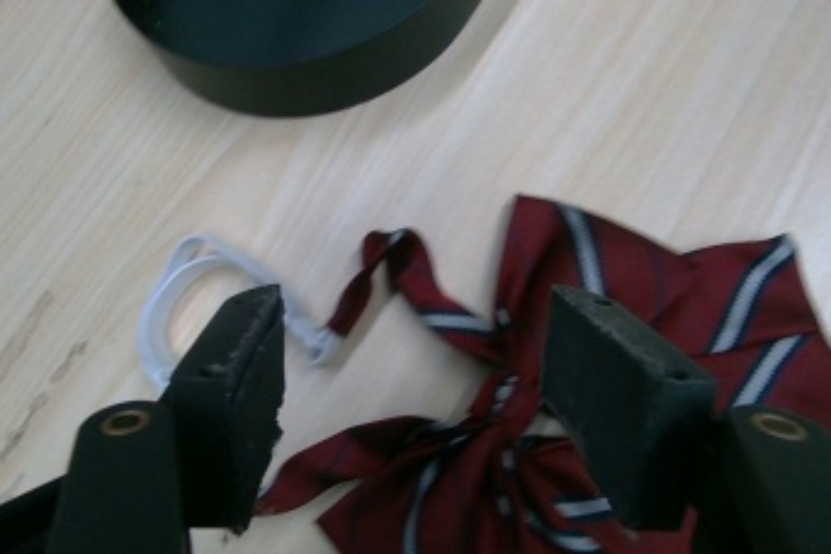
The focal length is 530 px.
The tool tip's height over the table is 58 mm.
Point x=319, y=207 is 0 mm above the table.
